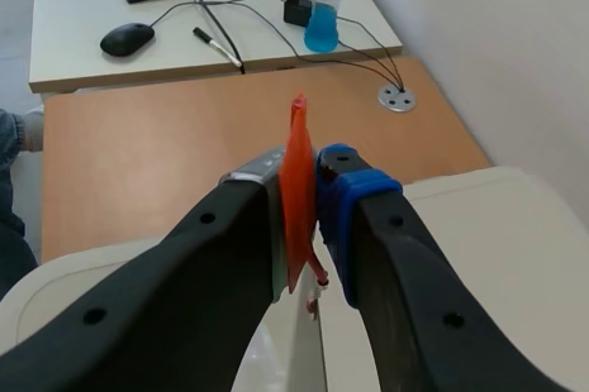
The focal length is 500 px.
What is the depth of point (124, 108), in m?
0.816
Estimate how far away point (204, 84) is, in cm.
88.2
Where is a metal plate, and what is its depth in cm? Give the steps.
Pixel: (398, 100)
Edge pixels: (379, 94), (416, 104)
Size in pixels = √((416 − 379)² + (104 − 94)²) = 38 px
Actual size ≈ 7.2 cm
Distance = focal length × actual size / size in pixels = 500 × 7.2 / 38 = 94.7 cm
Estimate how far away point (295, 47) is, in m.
0.978
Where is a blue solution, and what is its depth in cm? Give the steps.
Pixel: (322, 28)
Edge pixels: (321, 4), (321, 52)
Size in pixels = 52 − 4 = 48 px
Actual size ≈ 9.3 cm
Distance = focal length × actual size / size in pixels = 500 × 9.3 / 48 = 96.9 cm
